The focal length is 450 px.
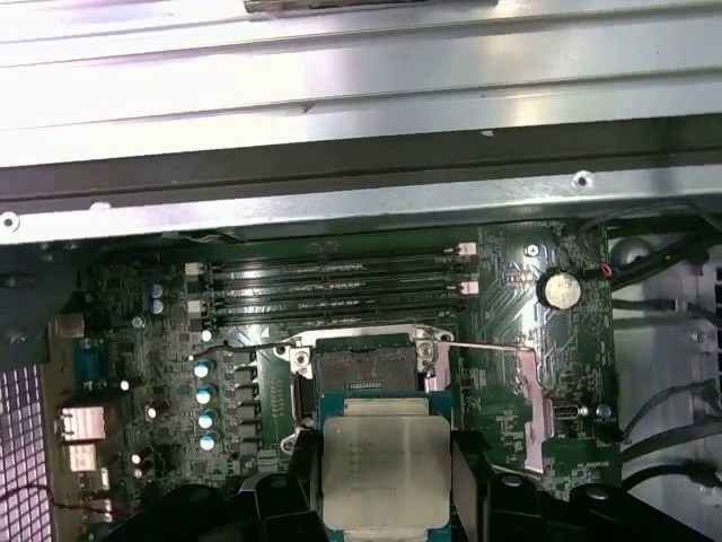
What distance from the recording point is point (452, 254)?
25.1cm

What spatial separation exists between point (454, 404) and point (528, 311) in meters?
0.069

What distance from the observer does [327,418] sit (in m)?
0.149

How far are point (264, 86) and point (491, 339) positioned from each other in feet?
0.685

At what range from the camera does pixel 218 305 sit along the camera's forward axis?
257 millimetres

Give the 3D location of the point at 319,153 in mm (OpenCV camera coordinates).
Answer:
(-9, -30, 106)

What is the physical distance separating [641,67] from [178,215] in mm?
296

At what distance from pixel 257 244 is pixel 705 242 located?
259mm

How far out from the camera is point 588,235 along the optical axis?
25.5 cm

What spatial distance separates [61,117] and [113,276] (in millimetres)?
109

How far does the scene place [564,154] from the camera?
105 mm

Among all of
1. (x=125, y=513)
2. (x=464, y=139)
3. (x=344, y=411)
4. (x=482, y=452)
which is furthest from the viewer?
(x=125, y=513)

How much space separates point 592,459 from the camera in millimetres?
258

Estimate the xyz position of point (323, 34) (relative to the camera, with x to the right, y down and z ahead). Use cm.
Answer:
(-2.3, -15.4, 28.1)

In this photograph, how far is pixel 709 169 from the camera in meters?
0.105

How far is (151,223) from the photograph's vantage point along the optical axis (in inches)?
4.27

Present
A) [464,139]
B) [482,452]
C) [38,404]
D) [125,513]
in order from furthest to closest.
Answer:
1. [125,513]
2. [38,404]
3. [482,452]
4. [464,139]

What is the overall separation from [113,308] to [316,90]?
18.2 cm

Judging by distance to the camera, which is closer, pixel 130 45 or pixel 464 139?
pixel 464 139

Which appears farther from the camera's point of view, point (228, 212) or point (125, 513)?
point (125, 513)

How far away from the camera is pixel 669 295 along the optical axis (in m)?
0.270

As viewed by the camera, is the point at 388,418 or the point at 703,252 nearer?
the point at 388,418

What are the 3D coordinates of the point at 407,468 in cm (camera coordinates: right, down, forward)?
(1.6, 6.4, 15.0)
